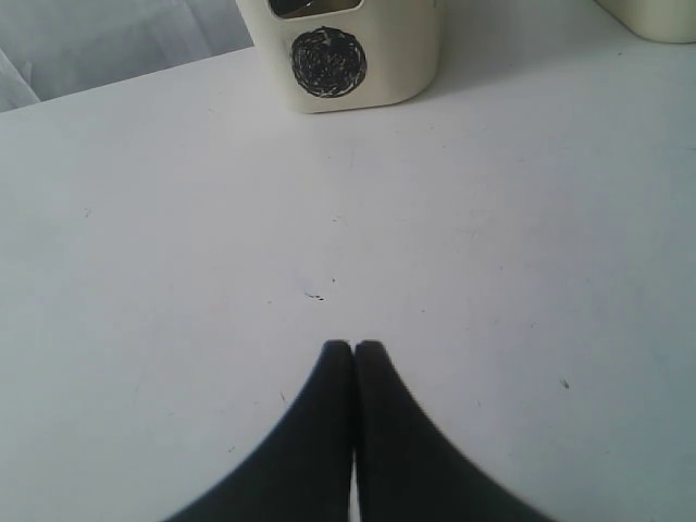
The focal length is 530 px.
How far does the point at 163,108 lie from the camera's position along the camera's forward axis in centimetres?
60.4

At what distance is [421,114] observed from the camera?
18.23 inches

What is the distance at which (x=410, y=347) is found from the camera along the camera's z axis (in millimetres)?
282

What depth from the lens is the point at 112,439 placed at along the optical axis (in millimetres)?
284

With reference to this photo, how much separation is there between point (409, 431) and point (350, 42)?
40.6 centimetres

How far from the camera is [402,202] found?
377mm

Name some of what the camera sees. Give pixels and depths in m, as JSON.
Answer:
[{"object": "circle bin", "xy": [402, 56], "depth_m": 0.447}]

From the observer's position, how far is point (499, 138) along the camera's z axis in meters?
0.41

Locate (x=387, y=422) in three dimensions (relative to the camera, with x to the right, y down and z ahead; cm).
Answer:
(0.6, 2.8, 8.2)

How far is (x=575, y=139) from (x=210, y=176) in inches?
11.62

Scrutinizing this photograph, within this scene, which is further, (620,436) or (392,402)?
(620,436)

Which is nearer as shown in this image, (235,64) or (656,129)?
(656,129)

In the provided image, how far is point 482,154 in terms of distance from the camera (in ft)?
1.31

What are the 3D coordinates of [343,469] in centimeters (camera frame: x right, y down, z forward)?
(0.0, 3.1, 7.1)

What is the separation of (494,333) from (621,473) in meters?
0.08

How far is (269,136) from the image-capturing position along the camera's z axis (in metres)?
0.50

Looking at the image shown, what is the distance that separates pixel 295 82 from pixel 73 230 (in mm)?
228

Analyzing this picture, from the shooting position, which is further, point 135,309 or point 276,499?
point 135,309
